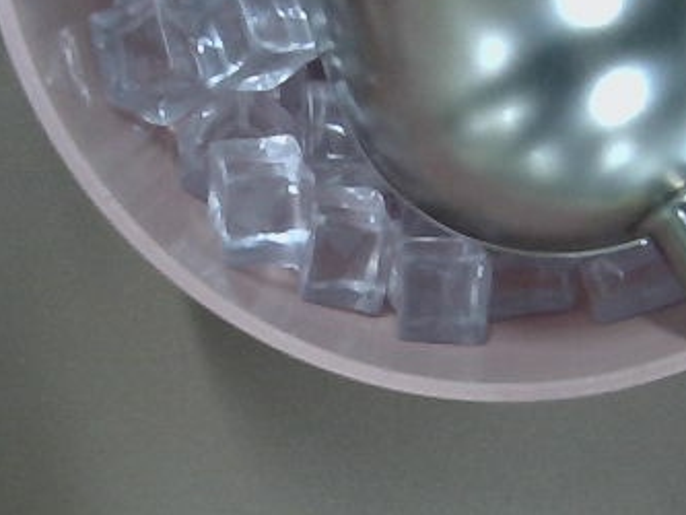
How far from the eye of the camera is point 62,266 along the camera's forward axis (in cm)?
27.6

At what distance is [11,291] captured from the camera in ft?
0.901

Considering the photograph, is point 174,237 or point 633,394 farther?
point 633,394

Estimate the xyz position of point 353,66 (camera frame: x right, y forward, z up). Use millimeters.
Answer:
(2, 207, 41)

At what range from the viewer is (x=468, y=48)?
186 millimetres

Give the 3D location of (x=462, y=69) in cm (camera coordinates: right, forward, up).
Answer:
(2.3, 18.7, 3.6)

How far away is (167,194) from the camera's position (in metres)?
0.214

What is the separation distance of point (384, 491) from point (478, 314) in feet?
0.305

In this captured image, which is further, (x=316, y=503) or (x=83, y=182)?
(x=316, y=503)

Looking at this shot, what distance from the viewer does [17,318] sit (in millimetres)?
275

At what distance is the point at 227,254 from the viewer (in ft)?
0.688

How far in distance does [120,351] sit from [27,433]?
3.7 centimetres

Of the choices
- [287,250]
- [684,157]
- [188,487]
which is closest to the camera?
[684,157]

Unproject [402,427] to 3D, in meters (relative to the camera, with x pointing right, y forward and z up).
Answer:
(0.018, 0.282, -0.051)

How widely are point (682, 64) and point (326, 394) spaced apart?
0.145m

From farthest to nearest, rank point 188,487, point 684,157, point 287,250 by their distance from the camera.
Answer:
point 188,487
point 287,250
point 684,157

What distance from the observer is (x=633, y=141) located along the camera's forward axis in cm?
17.8

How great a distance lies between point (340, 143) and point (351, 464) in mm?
109

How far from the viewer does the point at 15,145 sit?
10.80 inches

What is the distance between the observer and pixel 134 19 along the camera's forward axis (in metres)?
0.221

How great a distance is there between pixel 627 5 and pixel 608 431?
14.9 cm

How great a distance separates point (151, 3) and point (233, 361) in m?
0.108

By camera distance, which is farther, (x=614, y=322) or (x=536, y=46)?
(x=614, y=322)
